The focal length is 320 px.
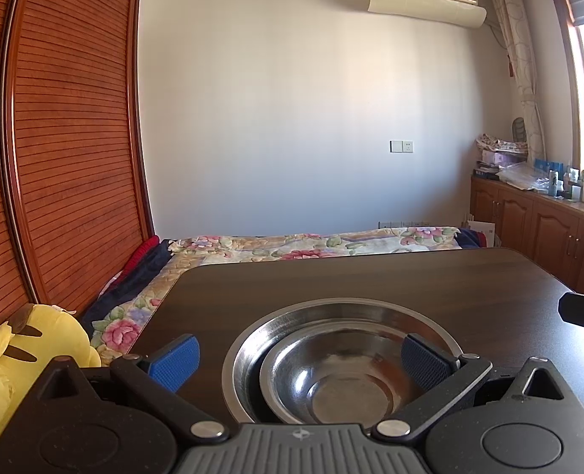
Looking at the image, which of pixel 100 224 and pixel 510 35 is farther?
pixel 510 35

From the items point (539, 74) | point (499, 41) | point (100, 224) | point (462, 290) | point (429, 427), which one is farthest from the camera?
point (499, 41)

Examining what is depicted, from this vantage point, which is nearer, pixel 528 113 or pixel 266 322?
pixel 266 322

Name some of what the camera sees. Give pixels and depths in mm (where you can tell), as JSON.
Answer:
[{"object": "yellow plush toy", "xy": [16, 373]}, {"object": "small steel bowl", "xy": [342, 377], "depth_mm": 245}, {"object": "floral cover", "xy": [299, 241], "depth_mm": 1516}, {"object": "slatted wardrobe", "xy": [67, 139], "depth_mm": 772}, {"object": "dark wooden table", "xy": [384, 280], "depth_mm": 484}, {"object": "wider steel plate", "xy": [257, 334], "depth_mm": 252}]

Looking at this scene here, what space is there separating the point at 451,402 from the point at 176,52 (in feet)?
8.376

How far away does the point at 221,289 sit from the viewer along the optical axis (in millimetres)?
493

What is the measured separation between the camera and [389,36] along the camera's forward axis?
1893 millimetres

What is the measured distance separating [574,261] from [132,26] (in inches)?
92.18

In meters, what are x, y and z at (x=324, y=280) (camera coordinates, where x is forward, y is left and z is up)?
(0.499, -0.052, -0.069)

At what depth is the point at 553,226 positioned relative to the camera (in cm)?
124.2

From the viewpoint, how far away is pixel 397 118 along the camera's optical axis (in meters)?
2.074

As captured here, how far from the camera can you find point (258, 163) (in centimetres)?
220.0

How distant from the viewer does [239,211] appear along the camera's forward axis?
2.304 meters

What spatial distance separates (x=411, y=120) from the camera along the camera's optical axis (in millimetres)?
2073

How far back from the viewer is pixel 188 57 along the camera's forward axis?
1.976 meters

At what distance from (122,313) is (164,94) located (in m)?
1.864

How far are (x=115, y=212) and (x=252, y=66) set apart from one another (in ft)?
4.896

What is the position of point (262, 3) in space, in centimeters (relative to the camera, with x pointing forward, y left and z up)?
(184.7, 23.5, 173.5)
